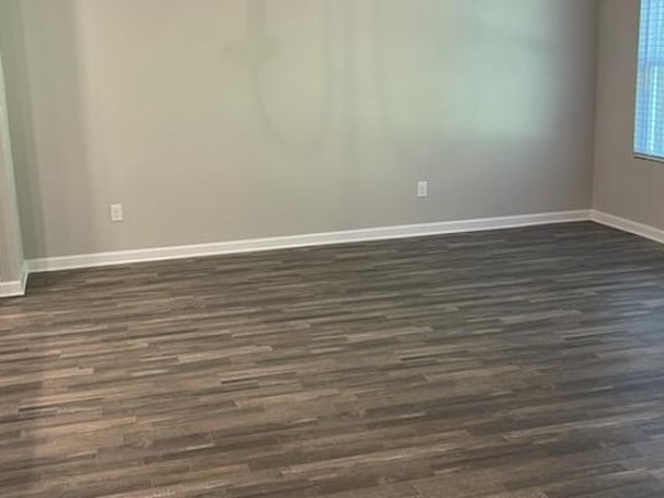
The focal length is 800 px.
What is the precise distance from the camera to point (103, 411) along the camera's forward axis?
3.22 metres

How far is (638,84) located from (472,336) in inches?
116

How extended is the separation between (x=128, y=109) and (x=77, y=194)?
0.67 m

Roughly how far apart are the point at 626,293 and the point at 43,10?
13.1 feet

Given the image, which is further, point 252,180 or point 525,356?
point 252,180

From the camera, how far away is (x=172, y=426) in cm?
307

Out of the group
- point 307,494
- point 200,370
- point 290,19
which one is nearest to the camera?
point 307,494

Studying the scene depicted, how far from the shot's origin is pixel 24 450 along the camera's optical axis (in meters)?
2.90

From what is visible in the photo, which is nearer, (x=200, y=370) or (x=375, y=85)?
(x=200, y=370)

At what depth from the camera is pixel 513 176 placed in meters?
6.30

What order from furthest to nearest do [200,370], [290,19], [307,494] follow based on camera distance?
1. [290,19]
2. [200,370]
3. [307,494]

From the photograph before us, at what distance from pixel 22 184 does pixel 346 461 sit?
3.47m

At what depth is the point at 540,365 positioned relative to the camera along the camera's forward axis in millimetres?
3581

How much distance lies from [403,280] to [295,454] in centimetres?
226

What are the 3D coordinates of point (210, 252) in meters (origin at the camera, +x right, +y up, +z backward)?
(-0.87, -0.03, -5.74)

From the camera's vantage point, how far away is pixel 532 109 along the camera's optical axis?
622cm

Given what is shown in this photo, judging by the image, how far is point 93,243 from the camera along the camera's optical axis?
5.52m

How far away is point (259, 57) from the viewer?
556 cm

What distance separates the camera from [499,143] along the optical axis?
20.4ft

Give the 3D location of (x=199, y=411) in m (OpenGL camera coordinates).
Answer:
(-0.53, -0.65, -3.20)

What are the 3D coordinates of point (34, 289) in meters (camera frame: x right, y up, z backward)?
(-1.84, -0.25, -4.97)

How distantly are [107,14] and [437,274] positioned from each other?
8.94 feet

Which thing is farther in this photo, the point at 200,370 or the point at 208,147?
the point at 208,147
